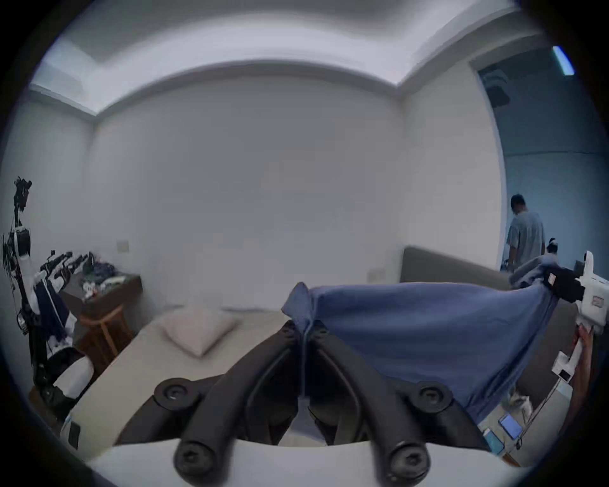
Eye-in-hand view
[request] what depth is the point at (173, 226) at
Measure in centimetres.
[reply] Estimated at 111.1 centimetres.
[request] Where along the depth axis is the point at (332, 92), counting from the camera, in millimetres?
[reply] Its depth is about 1110 millimetres.
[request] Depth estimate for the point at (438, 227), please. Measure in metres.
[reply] It's about 1.070 metres away.
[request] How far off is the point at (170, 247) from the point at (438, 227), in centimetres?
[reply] Best guess: 199.5 centimetres.
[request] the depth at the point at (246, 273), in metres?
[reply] The point at (246, 273) sits about 1.250 metres away.
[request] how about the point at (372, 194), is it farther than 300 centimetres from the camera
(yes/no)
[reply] No
